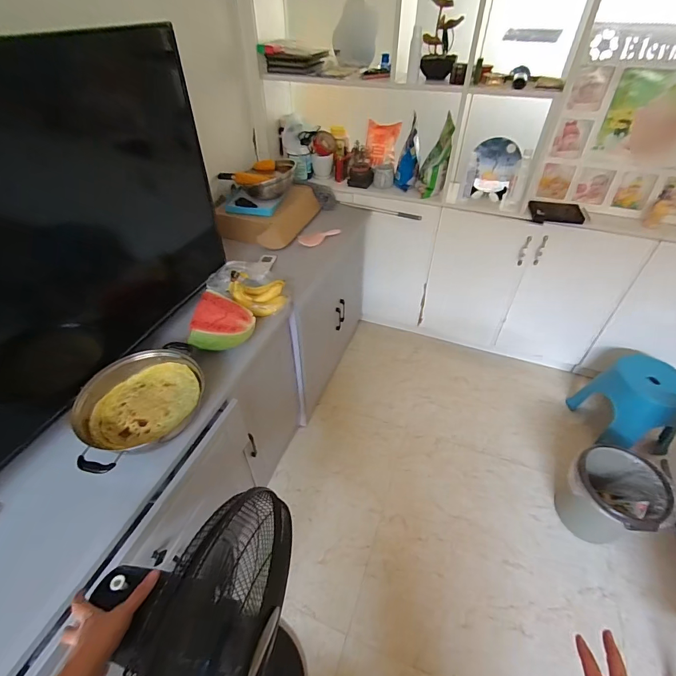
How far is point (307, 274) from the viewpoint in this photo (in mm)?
1466

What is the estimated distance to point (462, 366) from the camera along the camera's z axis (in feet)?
6.204

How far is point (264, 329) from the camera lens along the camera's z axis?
3.554ft

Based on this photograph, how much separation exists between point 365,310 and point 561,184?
42.69 inches

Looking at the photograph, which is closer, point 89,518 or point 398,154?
point 89,518

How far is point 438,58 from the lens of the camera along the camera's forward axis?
4.466ft

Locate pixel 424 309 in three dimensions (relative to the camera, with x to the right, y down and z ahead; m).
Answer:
(0.474, -0.155, 2.012)

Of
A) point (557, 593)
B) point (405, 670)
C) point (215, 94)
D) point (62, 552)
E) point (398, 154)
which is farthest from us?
point (398, 154)

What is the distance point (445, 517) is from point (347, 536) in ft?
1.317

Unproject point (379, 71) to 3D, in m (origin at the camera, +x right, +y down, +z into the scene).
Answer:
(0.164, -1.055, 1.458)

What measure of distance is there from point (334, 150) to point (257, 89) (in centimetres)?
41.2

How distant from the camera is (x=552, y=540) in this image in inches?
53.68

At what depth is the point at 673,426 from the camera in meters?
1.583

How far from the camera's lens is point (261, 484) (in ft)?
4.566

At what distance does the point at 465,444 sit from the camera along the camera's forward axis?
1606mm

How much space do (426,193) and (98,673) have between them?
5.657 feet

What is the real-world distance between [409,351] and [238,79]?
147.8cm

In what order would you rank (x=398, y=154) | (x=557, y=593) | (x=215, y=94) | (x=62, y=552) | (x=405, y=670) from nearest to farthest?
(x=62, y=552) < (x=405, y=670) < (x=557, y=593) < (x=215, y=94) < (x=398, y=154)

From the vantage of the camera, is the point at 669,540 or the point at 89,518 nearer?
the point at 89,518

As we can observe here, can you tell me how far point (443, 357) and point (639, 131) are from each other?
1.185 metres

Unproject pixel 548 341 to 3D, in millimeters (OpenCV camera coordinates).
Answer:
(1048, 16, 1834)

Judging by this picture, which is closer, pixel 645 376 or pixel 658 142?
pixel 658 142

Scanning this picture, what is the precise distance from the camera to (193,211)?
1840mm
